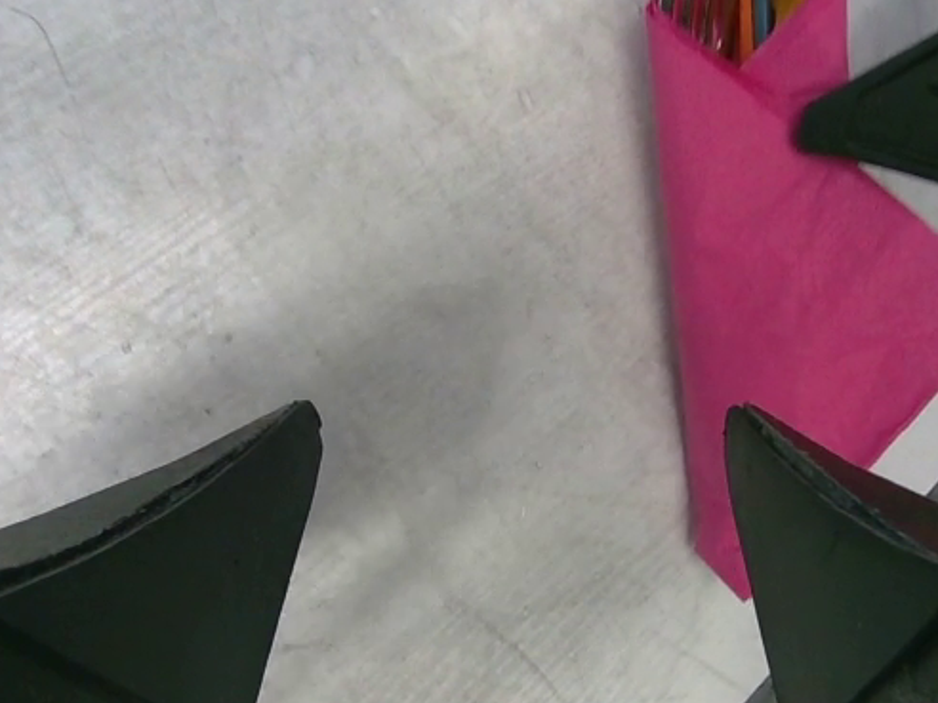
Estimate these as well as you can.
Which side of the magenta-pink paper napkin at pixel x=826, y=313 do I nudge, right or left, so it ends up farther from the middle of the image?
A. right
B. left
B.
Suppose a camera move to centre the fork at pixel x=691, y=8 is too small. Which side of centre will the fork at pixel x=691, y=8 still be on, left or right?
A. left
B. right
B.
